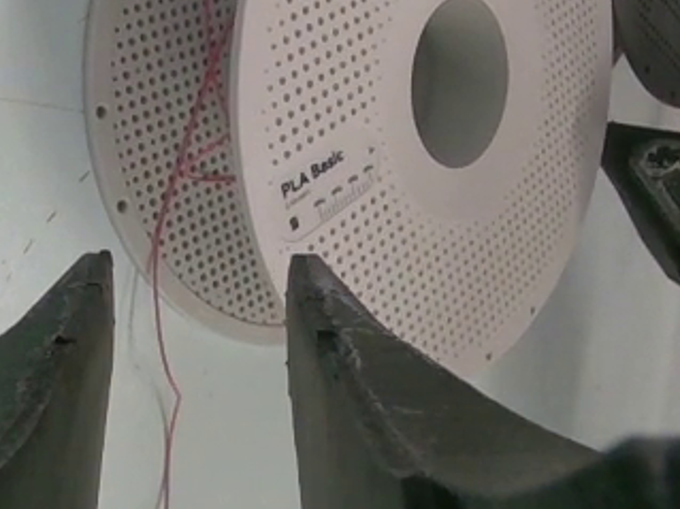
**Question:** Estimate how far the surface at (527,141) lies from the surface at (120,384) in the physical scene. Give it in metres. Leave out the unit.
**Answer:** 0.158

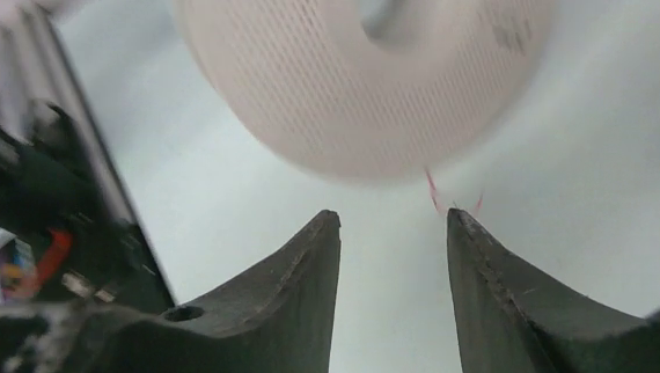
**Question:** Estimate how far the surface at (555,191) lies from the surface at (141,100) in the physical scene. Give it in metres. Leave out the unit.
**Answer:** 0.369

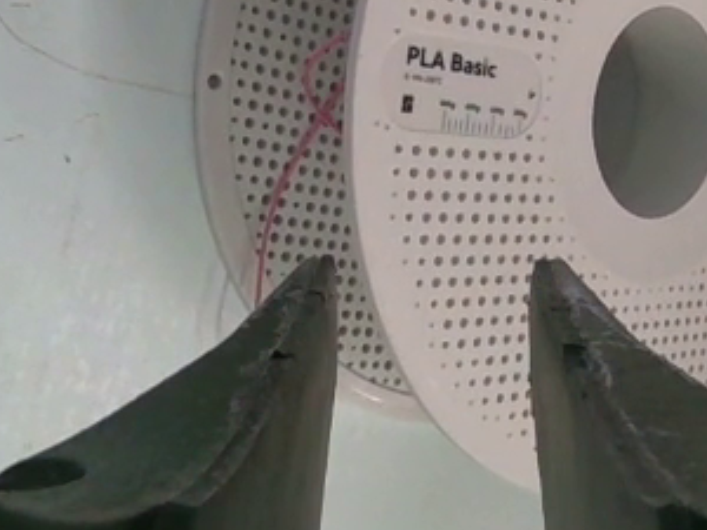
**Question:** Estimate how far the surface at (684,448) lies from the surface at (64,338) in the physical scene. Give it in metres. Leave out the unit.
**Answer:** 0.186

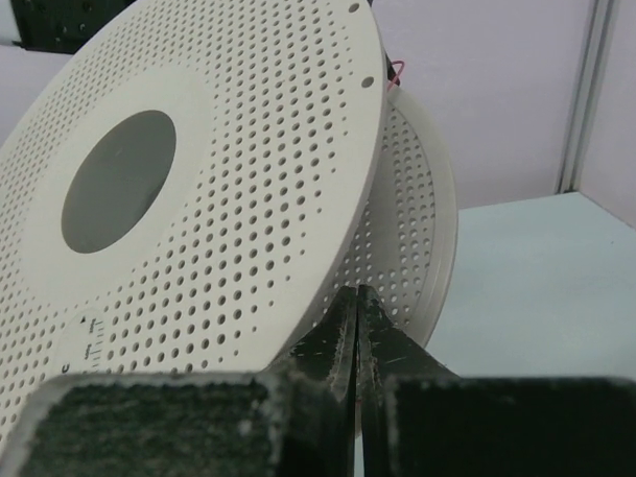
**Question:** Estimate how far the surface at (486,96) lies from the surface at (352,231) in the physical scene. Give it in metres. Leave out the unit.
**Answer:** 0.729

